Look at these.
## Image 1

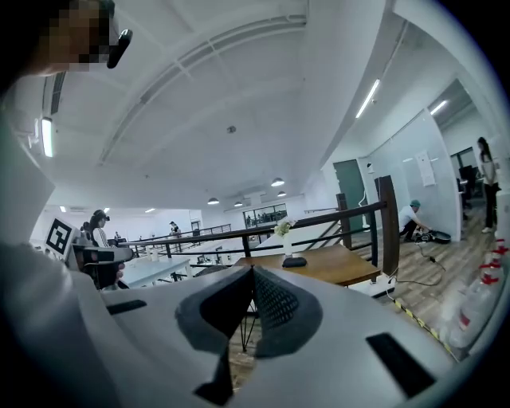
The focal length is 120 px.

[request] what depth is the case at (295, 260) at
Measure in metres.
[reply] 0.78 m.
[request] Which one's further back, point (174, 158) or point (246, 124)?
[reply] Point (174, 158).
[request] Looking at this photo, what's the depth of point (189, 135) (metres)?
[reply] 2.70 m.
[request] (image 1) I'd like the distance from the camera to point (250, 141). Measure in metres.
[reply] 3.54 m.
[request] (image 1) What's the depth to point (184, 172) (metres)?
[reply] 4.22 m.
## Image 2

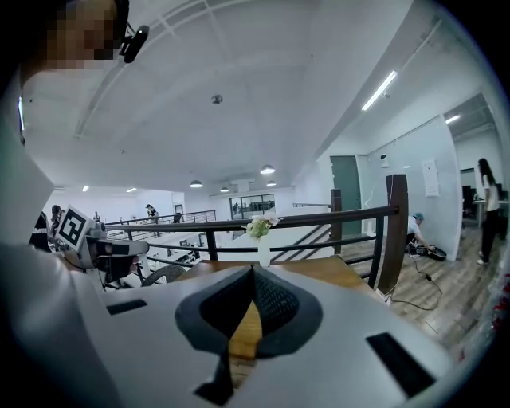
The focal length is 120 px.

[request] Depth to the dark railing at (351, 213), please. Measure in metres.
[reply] 0.74 m.
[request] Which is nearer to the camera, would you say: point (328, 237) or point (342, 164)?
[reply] Point (328, 237).
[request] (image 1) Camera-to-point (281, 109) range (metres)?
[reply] 2.42 m.
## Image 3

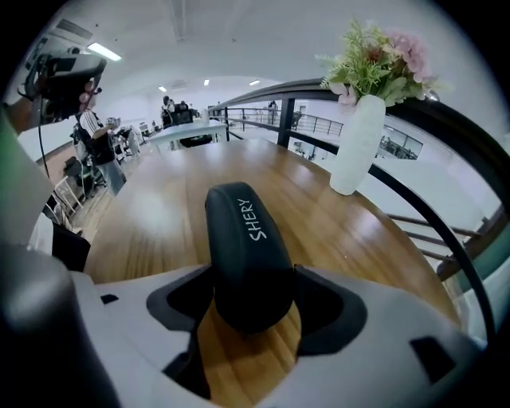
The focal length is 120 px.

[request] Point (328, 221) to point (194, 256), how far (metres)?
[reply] 0.21 m.
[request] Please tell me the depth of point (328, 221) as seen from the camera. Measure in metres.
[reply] 0.18 m.
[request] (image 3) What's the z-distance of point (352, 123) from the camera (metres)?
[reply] 0.17 m.
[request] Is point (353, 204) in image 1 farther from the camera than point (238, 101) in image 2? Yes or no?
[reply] Yes.
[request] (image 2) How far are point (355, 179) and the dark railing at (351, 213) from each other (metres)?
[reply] 3.25 m.
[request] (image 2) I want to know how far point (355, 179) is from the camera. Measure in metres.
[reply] 2.89 m.
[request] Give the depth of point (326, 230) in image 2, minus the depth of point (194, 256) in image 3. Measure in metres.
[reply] 1.97 m.
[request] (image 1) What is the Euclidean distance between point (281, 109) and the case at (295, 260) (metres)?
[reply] 3.20 m.
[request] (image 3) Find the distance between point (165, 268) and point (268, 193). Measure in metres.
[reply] 0.21 m.
